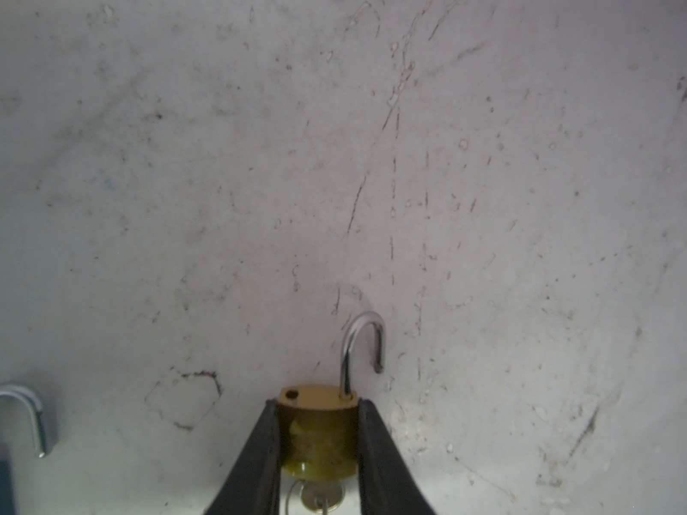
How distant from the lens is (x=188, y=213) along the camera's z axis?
9.5 cm

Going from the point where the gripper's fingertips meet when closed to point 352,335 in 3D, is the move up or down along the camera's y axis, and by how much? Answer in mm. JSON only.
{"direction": "up", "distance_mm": 24}

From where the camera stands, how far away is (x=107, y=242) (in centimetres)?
9.2

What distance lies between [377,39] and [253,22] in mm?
44

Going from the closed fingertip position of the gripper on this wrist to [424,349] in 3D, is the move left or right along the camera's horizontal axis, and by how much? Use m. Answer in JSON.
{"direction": "right", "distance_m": 0.037}

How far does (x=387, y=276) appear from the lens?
4.15 inches

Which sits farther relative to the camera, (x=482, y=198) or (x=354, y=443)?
(x=482, y=198)

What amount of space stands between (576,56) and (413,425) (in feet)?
0.47

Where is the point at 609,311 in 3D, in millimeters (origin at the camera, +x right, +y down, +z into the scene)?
(100, 19, 118)

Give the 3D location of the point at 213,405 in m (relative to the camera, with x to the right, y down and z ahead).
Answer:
(-0.045, 0.048, 0.097)

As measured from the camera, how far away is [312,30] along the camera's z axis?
10.1 centimetres

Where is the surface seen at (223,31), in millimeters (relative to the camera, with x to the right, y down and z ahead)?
(-42, -74, 97)

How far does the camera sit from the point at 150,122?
0.09 metres

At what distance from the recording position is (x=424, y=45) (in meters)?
0.11

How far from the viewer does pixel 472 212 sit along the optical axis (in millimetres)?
110

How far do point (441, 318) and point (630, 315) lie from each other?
7.4 cm

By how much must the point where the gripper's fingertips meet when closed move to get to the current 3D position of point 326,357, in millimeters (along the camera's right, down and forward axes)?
(2, -17, 8)

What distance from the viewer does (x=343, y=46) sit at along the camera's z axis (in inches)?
4.05

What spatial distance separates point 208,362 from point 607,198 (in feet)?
0.52

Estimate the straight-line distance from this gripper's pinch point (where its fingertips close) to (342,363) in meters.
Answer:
0.02

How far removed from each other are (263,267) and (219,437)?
0.06 metres

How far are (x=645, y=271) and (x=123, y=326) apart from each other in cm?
19.2

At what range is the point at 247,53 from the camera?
0.322ft
